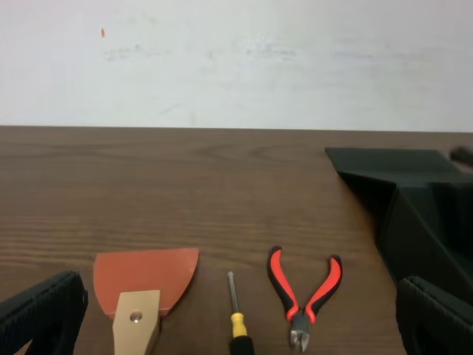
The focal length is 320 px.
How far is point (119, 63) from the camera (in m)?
0.603
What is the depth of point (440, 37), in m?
0.591
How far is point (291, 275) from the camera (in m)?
0.317
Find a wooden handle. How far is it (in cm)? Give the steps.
Pixel: (136, 319)
Endpoints: (113, 322), (158, 322)
Apparent size = 158 - 113 = 45 px
Physical size ~ 3.4 cm
Distance from the camera = focal length * physical size / apparent size = 320 * 3.4 / 45 = 24.2 cm
